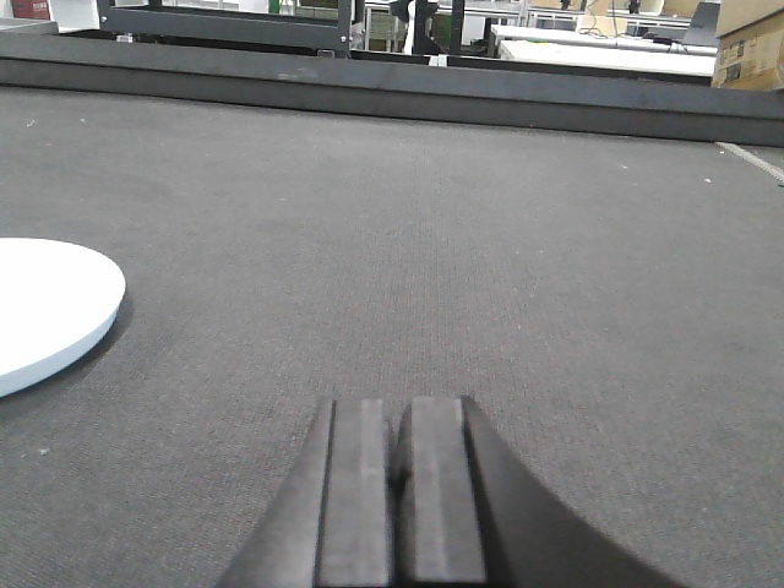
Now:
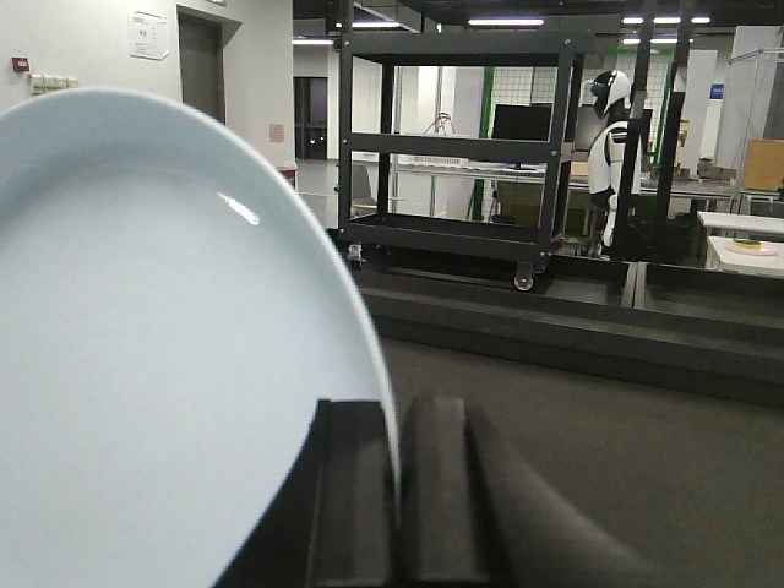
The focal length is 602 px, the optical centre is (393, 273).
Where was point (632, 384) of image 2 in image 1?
[444, 122]
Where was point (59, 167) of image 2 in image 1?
out of view
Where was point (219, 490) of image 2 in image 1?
out of view
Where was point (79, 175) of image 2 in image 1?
out of view
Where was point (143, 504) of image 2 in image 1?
out of view
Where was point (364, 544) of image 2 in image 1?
on the gripper
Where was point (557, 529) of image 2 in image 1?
on the gripper
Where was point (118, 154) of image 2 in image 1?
out of view
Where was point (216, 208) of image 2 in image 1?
out of view
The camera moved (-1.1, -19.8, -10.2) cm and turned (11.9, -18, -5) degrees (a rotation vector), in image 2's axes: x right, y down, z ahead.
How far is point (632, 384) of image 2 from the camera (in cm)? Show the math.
Same point in image 1: (444, 122)
Lens distortion: small
Without the rotation = (444, 122) rotated by (-11.9, 18, 5) degrees = (651, 258)
Disparity in y = 258 - 384 = -126 px
Pixels from centre = 258 - 273 = -15 px
Depth = (focal length * move down - pixels from centre * move ahead) / disparity = (602 * (-19.8) - (-15) * (-10.2)) / (-126) = (-11919.6 - 153) / (-126) = -12072.6 / (-126) = 95.8 cm
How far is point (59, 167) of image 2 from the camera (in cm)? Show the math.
Same point in image 1: out of view, so can't triangulate
Estimated depth: about 16.9 cm
